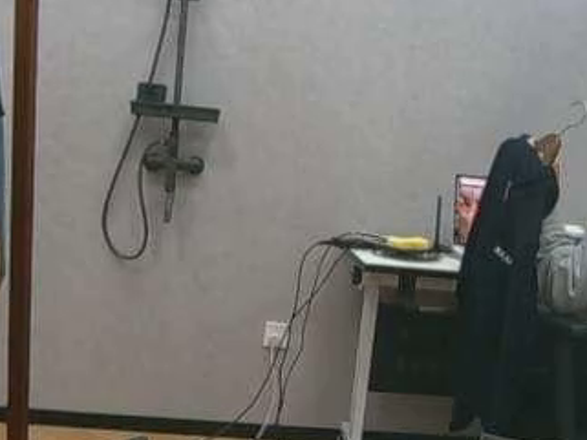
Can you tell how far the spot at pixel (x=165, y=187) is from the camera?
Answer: 2.41 metres.
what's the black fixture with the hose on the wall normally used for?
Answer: it's a shower fixture, normally used for spraying water to wash yourself.
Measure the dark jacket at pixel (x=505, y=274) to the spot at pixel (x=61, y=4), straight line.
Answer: 1.62 metres.
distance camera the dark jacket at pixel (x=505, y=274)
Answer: 1.62 metres.
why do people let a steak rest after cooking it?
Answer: resting helps the meat hold onto its juices when it's cut.
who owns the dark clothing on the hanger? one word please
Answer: unknown
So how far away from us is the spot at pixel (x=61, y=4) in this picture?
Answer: 2.34 metres.
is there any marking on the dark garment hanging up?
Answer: yes, there's a small patch of white lettering or a logo on it.
